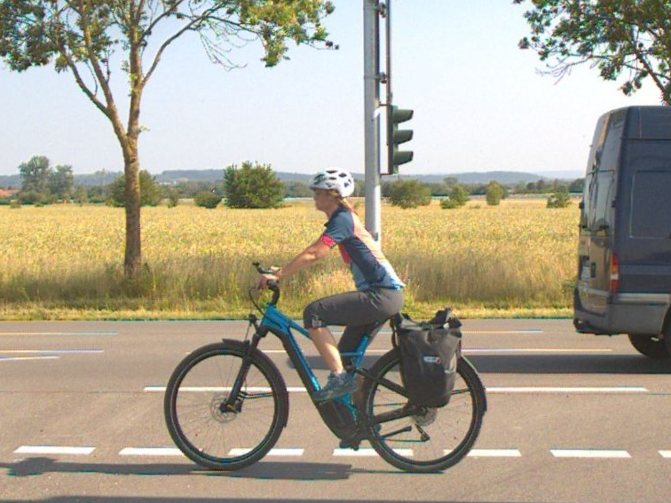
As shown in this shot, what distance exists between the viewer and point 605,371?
47.4 feet

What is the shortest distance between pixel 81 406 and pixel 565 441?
3965mm

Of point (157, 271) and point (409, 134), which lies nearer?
point (409, 134)

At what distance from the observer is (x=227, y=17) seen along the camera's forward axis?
107 ft

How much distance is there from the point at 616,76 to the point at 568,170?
24450 mm

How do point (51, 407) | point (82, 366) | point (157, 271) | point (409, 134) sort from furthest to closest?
point (157, 271)
point (409, 134)
point (82, 366)
point (51, 407)

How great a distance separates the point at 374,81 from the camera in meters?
24.9

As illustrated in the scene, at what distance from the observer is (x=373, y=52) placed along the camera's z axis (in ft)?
81.7

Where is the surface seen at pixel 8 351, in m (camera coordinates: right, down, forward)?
(-3.80, 1.11, 16.74)

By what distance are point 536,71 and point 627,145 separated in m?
20.3

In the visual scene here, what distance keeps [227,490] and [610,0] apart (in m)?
28.1

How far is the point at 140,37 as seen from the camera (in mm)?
34372

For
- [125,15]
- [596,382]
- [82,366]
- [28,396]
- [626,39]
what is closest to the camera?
[28,396]

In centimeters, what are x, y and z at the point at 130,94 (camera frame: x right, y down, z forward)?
(-474, -345, 3299)

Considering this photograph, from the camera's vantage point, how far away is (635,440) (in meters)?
9.57

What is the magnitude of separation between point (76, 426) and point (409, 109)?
607 inches

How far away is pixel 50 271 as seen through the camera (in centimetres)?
3425

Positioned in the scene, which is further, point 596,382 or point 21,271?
point 21,271

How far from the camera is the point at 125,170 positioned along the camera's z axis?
3319cm

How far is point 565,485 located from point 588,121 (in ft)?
22.7

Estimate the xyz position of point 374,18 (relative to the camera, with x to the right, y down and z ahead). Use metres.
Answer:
(0.68, -3.89, 24.91)

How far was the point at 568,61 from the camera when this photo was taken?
111 feet
